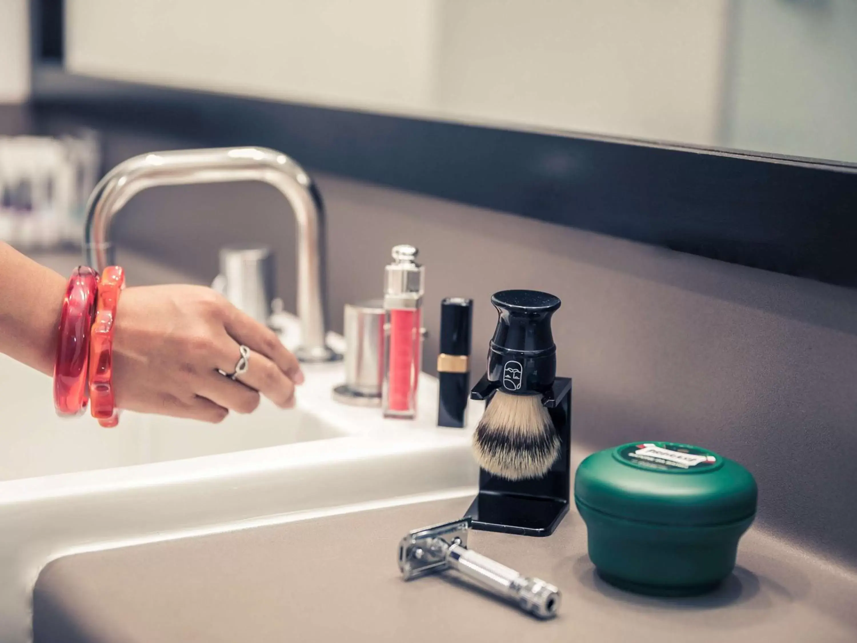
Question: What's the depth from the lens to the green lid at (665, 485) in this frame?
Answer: 78.0 centimeters

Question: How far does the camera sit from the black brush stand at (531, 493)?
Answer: 90.3 centimeters

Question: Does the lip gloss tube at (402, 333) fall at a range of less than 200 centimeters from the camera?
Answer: Yes

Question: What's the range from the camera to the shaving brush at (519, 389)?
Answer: 85.6 centimeters

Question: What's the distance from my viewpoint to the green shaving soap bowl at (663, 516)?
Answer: 77.4 centimeters

